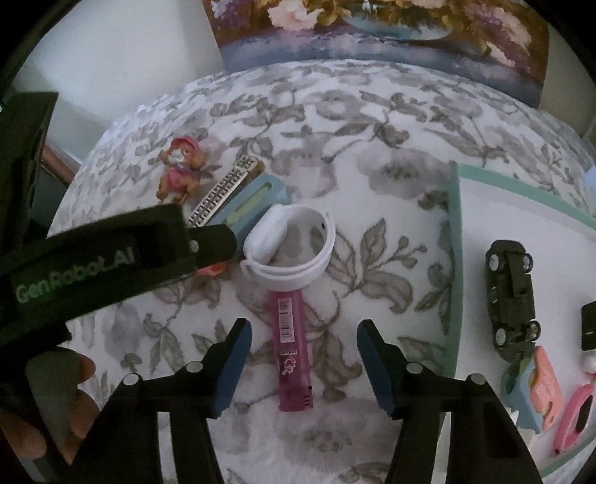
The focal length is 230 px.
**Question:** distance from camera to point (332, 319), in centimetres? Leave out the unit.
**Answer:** 13.5

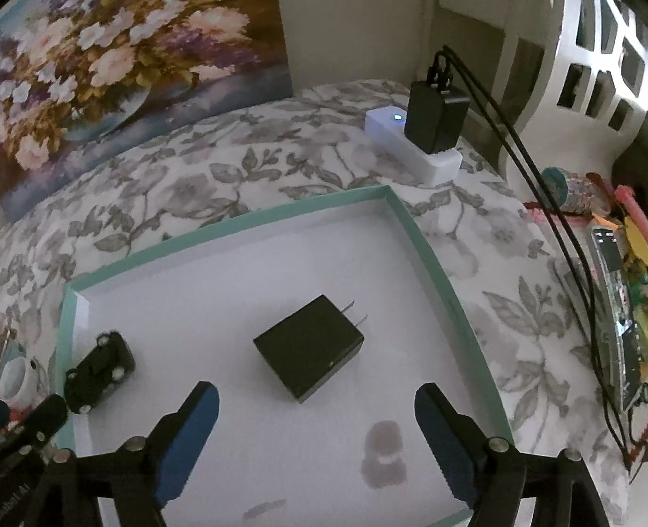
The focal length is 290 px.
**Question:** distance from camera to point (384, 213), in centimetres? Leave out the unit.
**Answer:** 23.5

